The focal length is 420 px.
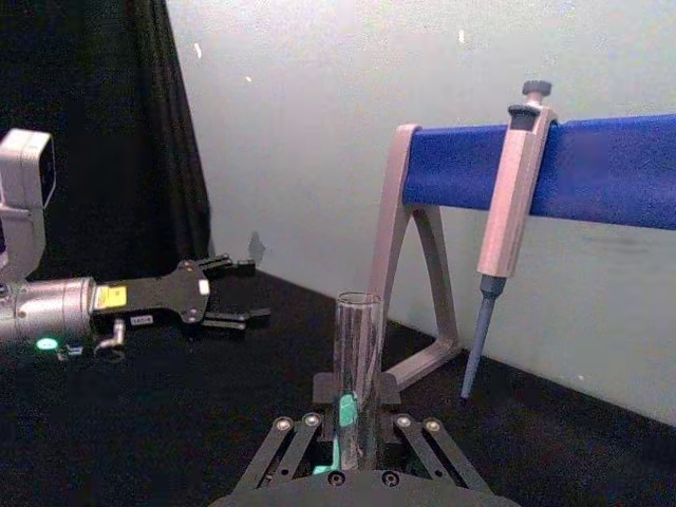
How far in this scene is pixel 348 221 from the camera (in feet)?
2.12

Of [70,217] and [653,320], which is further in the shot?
[70,217]

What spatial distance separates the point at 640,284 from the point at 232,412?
0.40 m

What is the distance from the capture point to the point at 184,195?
96.7 cm

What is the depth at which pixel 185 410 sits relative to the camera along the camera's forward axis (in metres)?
0.43

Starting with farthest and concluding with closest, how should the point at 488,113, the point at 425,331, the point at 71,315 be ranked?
the point at 425,331 > the point at 488,113 > the point at 71,315

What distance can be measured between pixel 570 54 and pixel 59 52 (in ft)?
2.88

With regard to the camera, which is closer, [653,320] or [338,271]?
[653,320]

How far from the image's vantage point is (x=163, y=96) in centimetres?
90.9

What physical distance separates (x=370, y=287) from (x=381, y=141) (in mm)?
238

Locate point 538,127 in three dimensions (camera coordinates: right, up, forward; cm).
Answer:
(13.5, 8.5, 27.6)

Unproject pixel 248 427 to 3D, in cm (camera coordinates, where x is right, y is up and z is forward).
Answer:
(-8.3, -16.7, 39.7)

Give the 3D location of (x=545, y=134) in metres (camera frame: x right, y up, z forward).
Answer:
(0.144, 0.082, 0.284)

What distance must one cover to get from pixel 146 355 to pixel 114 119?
22.68 inches

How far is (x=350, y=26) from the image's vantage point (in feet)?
1.80

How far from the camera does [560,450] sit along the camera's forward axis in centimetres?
34.9

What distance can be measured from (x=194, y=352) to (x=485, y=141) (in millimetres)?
435

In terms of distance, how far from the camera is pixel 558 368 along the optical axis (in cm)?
44.2

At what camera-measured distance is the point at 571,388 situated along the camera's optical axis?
1.429ft

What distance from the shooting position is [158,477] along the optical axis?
341mm

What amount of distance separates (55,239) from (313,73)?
62.4cm

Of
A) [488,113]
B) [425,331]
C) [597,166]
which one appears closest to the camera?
[597,166]

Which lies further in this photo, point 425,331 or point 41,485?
point 425,331
